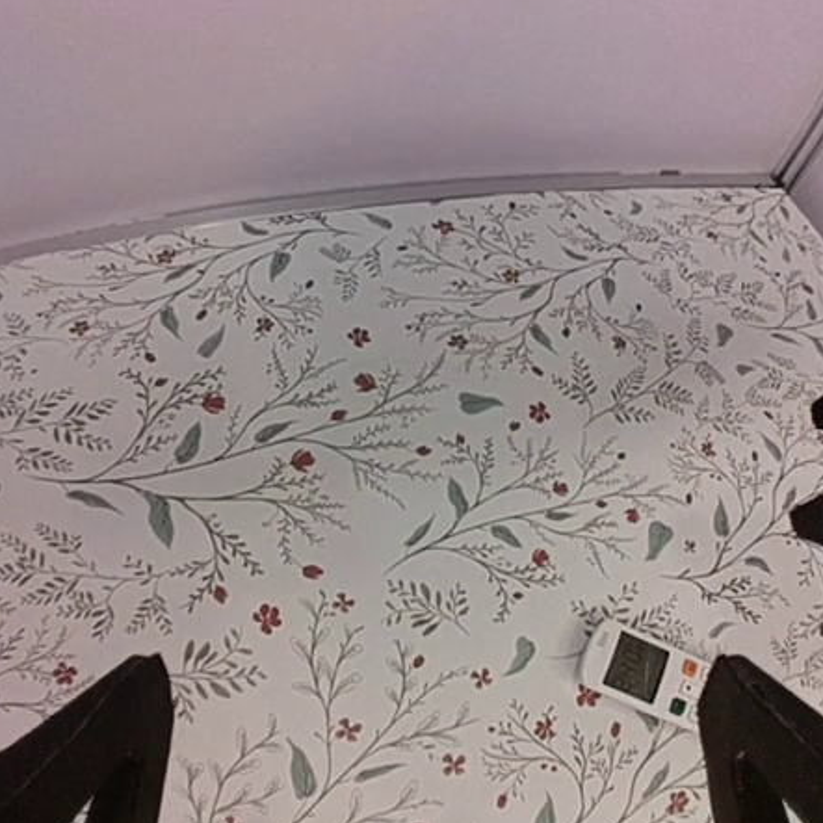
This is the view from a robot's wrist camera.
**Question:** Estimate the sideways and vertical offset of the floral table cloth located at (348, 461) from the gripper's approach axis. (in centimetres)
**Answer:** Left 5.8 centimeters, then down 13.4 centimeters.

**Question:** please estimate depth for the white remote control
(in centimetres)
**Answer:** 34.4 centimeters.

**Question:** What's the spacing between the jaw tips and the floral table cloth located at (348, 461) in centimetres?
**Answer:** 32.0 centimeters.

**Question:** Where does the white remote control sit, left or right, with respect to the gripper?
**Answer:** Right.

